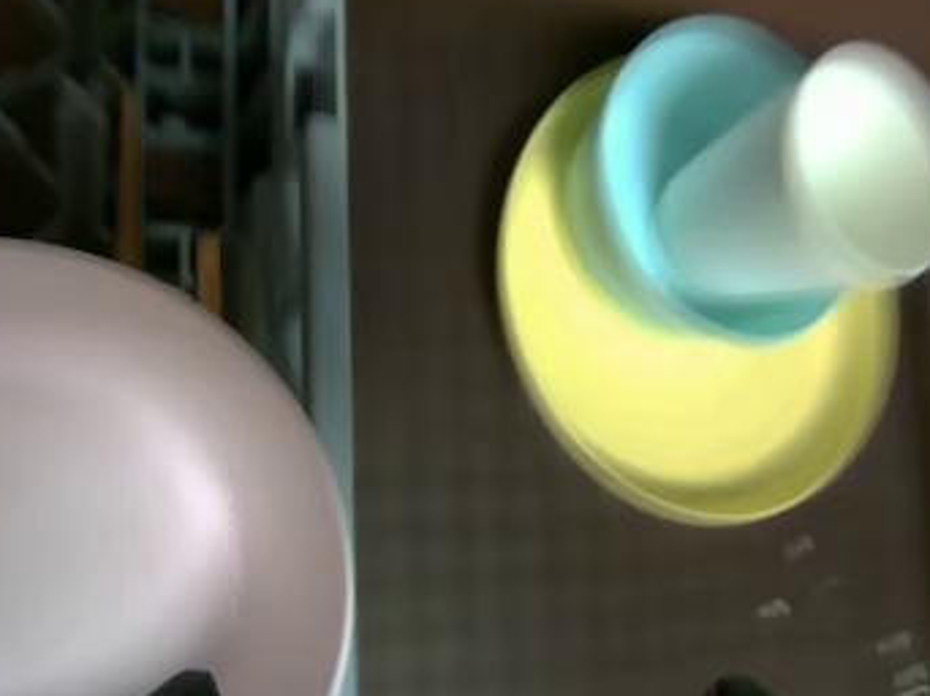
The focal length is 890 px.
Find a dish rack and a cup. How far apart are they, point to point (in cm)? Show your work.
Dish rack: pixel (115, 47), depth ≈ 28.1 cm
Cup: pixel (811, 207), depth ≈ 27.8 cm
Gap across the image ≈ 22.7 cm
Depth gap = 28.1 − 27.8 = 0.3 cm
Distance = √(gap across the image² + depth gap²) = √(22.7² + 0.3²) = 22.7 cm
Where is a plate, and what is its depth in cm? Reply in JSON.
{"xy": [708, 422], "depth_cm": 36.1}
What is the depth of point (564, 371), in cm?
33.8
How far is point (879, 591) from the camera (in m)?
0.39
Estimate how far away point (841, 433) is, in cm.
37.0
